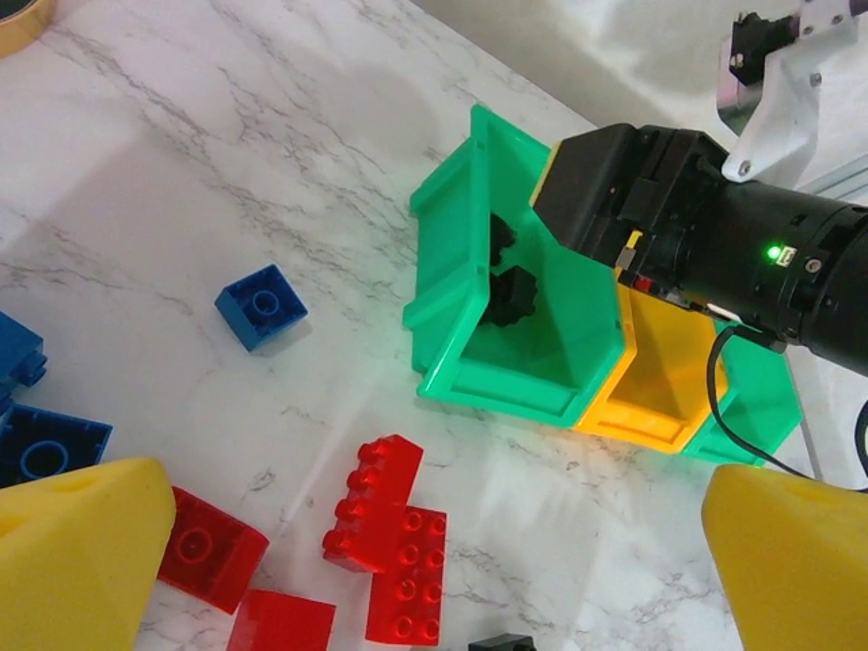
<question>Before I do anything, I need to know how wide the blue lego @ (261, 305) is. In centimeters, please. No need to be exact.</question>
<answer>Close to 4cm.</answer>
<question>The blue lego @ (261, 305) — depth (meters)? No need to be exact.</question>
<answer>0.27m.</answer>
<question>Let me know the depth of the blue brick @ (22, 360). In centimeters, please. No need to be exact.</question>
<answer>The depth is 19cm.</answer>
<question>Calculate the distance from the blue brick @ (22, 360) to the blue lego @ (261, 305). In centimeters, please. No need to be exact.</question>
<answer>Roughly 10cm in a straight line.</answer>
